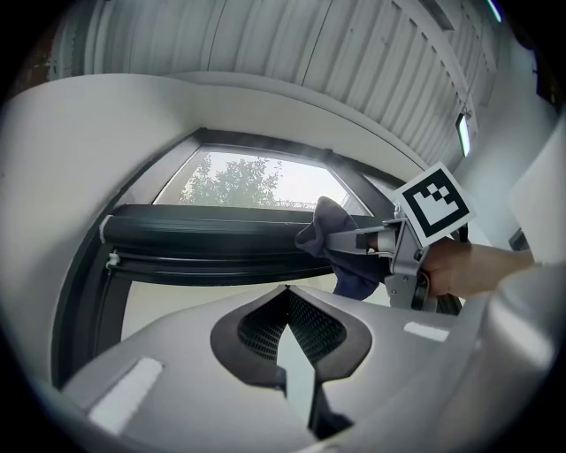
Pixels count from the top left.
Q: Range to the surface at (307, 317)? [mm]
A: 80
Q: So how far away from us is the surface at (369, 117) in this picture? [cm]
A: 101.3
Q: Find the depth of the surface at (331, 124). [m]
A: 0.846
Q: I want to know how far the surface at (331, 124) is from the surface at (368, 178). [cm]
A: 68.9
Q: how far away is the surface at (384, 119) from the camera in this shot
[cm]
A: 101.9
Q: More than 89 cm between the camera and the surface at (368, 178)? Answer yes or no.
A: Yes
